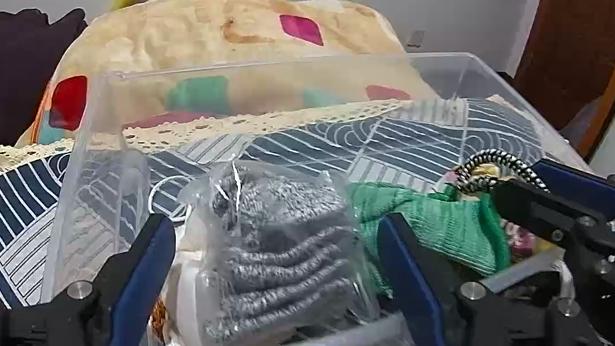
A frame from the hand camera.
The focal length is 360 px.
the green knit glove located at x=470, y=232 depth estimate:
5.1 in
